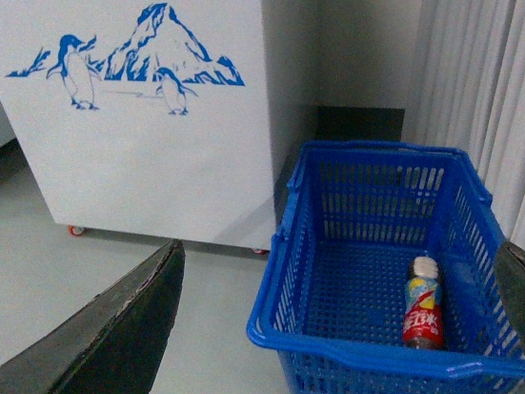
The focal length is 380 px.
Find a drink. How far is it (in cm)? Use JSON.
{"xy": [422, 324], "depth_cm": 59.2}
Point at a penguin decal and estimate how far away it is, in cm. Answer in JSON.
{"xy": [72, 67], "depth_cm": 57.6}
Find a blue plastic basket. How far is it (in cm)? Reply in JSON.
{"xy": [372, 207], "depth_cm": 76.4}
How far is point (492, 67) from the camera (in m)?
0.604
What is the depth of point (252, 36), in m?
0.536
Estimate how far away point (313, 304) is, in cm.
69.6
